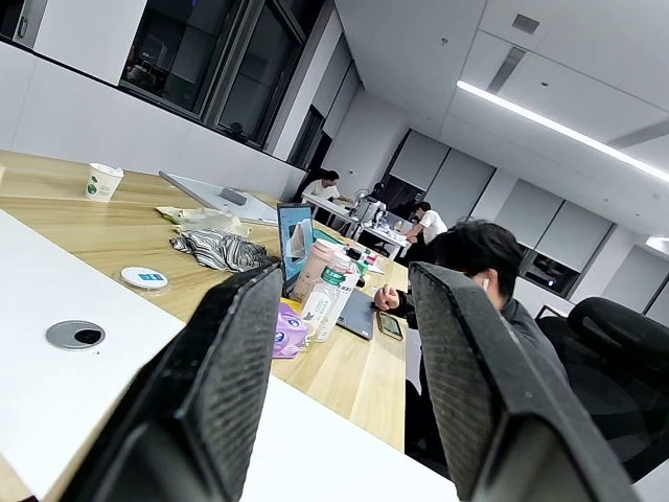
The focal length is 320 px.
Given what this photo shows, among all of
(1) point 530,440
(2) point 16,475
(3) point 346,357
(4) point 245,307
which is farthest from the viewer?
(3) point 346,357

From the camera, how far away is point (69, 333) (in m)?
0.400

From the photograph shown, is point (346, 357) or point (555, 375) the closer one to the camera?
point (555, 375)

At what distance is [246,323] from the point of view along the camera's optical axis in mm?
72

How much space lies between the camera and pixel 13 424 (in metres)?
0.274

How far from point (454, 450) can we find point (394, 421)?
0.576 m

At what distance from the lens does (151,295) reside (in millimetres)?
586

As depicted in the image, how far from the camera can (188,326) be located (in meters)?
0.064

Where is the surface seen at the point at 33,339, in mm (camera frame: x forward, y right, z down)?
(367, -358, 91)

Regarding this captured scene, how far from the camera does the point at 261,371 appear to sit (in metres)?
0.083

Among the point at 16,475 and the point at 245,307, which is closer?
the point at 245,307

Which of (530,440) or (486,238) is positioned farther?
(486,238)

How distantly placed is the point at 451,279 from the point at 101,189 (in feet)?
3.435

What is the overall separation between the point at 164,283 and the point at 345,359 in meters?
0.408

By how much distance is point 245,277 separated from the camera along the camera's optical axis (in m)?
0.081

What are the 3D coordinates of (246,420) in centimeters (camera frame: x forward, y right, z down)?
(7.2, -2.2, 3.6)

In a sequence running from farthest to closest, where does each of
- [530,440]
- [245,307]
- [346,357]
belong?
[346,357]
[245,307]
[530,440]

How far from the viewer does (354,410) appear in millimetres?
558

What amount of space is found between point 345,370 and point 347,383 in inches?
1.61

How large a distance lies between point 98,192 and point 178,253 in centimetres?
30.5

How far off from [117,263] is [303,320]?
1.272 ft

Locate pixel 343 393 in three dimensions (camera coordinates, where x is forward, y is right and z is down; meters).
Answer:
(0.590, 0.003, 0.246)

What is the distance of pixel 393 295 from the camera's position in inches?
41.97
